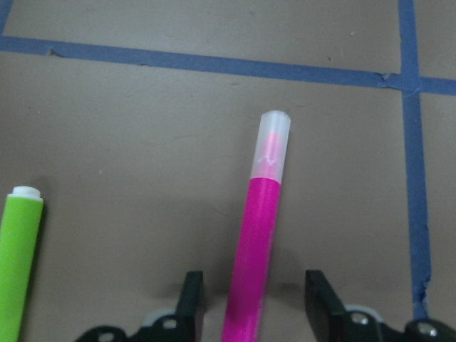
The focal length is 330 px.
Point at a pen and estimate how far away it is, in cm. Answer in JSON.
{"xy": [244, 306], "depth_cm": 14.3}
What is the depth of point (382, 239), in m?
0.161
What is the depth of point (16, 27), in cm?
19.2
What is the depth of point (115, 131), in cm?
17.5
